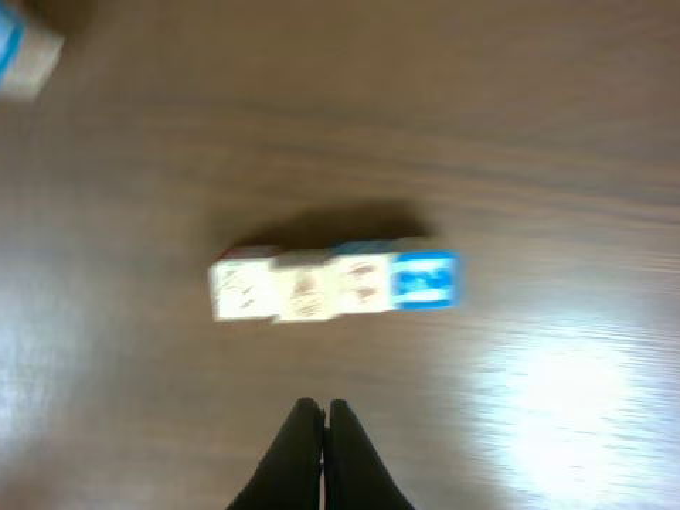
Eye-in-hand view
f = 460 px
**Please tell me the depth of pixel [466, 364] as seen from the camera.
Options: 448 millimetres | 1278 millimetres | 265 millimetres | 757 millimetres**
265 millimetres

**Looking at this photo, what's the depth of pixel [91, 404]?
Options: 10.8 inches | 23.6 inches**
10.8 inches

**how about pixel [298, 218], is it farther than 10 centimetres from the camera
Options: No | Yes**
Yes

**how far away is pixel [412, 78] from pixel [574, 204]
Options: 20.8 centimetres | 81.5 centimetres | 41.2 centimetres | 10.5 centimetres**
10.5 centimetres

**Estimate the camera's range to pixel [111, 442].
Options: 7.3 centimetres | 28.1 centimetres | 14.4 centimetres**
28.1 centimetres

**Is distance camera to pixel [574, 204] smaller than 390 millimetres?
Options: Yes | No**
Yes

